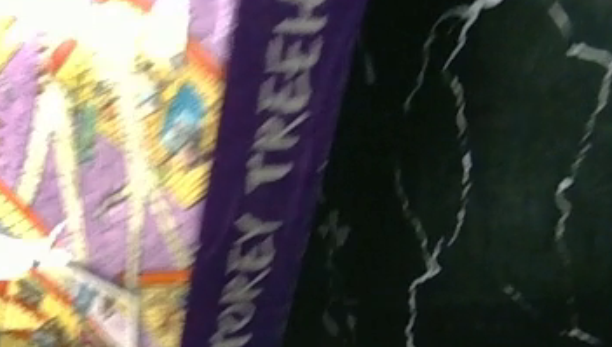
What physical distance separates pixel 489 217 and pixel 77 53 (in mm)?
67

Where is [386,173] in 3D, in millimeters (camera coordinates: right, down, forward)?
(13, 0, 137)

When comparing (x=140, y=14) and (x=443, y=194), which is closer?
(x=140, y=14)

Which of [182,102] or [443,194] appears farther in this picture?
[443,194]

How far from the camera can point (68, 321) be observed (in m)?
0.12

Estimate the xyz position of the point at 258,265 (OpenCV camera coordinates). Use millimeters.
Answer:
(-7, 13, 110)

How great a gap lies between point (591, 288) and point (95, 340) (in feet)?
0.24

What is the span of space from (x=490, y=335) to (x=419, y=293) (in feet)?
0.05

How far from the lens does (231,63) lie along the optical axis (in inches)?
3.74

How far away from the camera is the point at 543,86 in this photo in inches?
4.55

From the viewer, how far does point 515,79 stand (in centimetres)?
11.8

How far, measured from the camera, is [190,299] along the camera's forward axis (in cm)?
10.6

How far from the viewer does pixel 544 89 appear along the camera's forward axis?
0.379 feet

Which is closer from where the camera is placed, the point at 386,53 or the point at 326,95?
the point at 326,95

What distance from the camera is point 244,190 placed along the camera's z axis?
10.4 cm

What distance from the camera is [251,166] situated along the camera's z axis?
0.10 m

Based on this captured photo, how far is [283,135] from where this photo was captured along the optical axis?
4.06 inches

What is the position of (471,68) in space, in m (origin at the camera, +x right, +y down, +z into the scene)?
(0.023, -0.015, 0.122)

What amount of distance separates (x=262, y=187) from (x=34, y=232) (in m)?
0.04

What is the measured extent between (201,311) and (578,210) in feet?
0.18

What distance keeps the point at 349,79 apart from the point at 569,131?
1.50 inches
